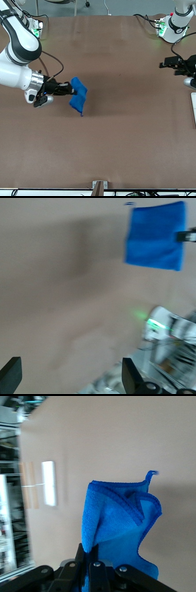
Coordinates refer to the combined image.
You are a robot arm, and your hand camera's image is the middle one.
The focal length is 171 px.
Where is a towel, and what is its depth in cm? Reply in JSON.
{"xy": [156, 235], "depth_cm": 43.0}
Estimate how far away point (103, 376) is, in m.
0.96
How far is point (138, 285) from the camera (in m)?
0.84
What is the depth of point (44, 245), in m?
0.50
